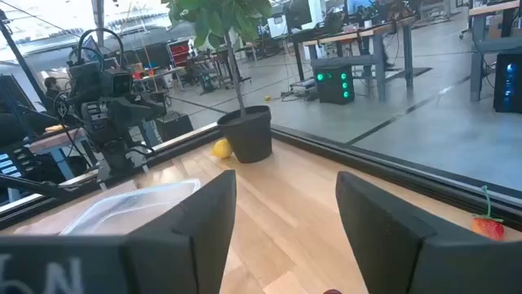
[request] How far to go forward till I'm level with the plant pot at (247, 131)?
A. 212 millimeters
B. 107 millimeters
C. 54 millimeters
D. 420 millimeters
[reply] D. 420 millimeters
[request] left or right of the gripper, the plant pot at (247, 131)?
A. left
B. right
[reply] A. left
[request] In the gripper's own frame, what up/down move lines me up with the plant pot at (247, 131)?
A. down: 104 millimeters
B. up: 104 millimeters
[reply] A. down: 104 millimeters
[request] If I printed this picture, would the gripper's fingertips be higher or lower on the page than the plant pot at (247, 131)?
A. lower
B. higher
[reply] A. lower
